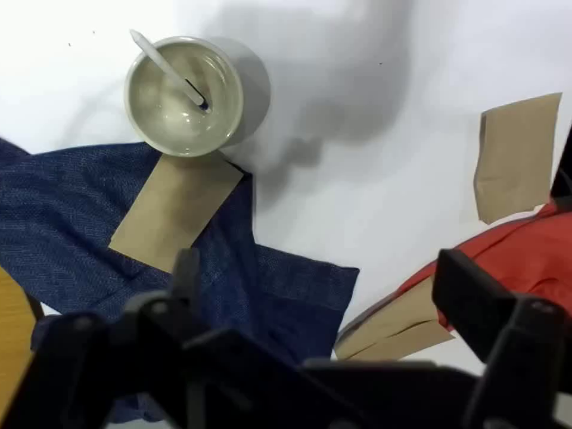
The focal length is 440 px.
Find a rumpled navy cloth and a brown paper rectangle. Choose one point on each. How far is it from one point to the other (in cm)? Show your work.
Rumpled navy cloth: at (69, 220), depth ≈ 57.1 cm
Brown paper rectangle: at (176, 205), depth ≈ 57.8 cm
Offset in the image plane ≈ 14.0 cm
Depth offset = 57.8 − 57.1 = 0.7 cm
Straight-line distance = √(offset in the image plane² + depth offset²) = √(14.0² + 0.7²) = 14.0 cm
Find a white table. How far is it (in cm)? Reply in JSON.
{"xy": [432, 190], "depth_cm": 61.5}
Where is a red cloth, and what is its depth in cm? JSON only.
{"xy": [540, 265], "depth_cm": 62.0}
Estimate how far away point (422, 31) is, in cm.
51.0
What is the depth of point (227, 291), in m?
0.622
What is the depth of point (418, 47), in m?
0.518
